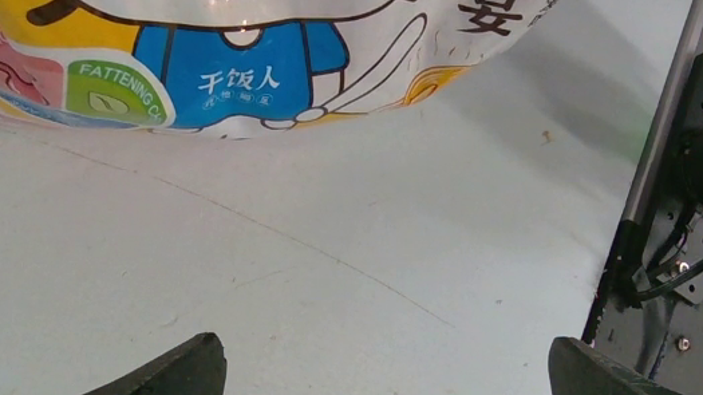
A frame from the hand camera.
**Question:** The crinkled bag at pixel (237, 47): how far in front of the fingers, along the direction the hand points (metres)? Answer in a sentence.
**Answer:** The axial distance from the jaws to the crinkled bag is 0.085 meters.

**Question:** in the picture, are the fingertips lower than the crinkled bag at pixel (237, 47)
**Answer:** Yes.

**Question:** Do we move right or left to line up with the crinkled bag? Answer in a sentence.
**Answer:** With the gripper as reference, the crinkled bag sits to the left.

